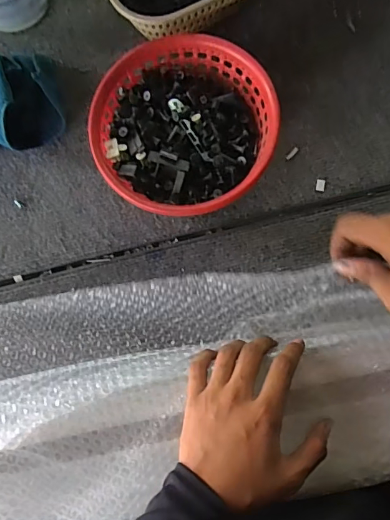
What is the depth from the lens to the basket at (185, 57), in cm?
48.2
